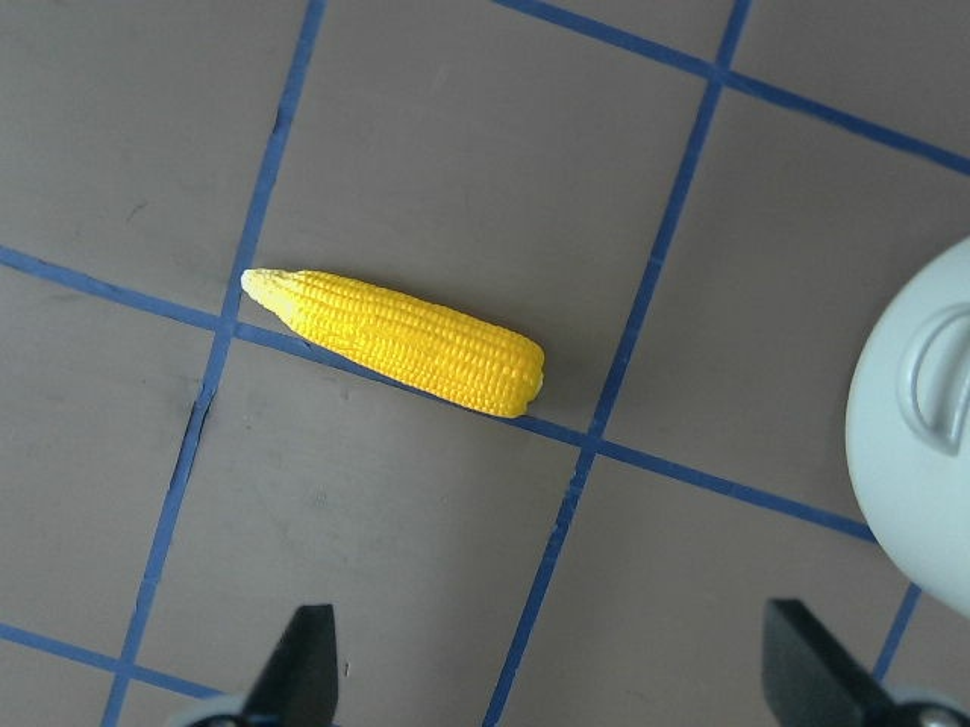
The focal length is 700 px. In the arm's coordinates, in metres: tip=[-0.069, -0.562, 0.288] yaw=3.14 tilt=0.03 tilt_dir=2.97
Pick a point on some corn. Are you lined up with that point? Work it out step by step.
Corn: at (443, 352)
Where the gripper would land: (498, 416)
Error right in the picture ≈ -0.031 m
Error up in the picture ≈ 0.039 m
Picture right, in the arm's axes = (cos(yaw), sin(yaw)) = (cos(3.14), sin(3.14)) = (-1.000, 0.002)
Picture up, in the arm's axes = (-sin(yaw), cos(yaw)) = (-0.002, -1.000)
Move = error right × picture right + error up × picture up = -0.031 × (-1.000, 0.002) + 0.039 × (-0.002, -1.000) = (0.031, -0.039) m
Goal = tip + move = (-0.069, -0.562) + (0.031, -0.039) = (-0.038, -0.601) m
Distance to move = √(0.031² + (-0.039)²) = 0.050 m
Lined up (within 0.02 m)? 0.050 ≥ 0.02, so no
